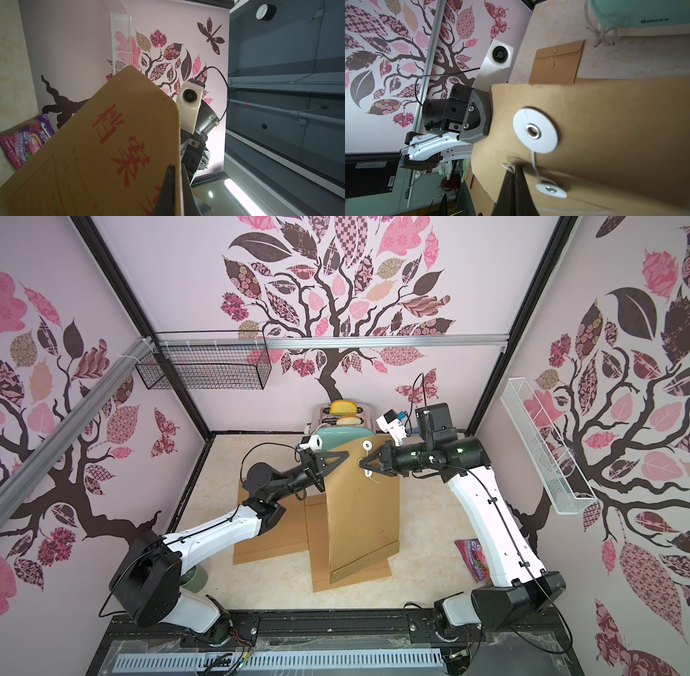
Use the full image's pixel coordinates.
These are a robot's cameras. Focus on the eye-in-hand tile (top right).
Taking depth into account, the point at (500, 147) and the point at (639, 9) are 39.7 centimeters apart.
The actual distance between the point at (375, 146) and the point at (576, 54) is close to 102.4 centimeters.
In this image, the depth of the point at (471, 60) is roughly 70.8 centimeters.
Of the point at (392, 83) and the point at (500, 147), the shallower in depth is the point at (500, 147).
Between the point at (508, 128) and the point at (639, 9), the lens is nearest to the point at (508, 128).
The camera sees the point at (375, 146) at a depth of 61.2 centimeters.
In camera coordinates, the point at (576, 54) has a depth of 45.6 centimeters.
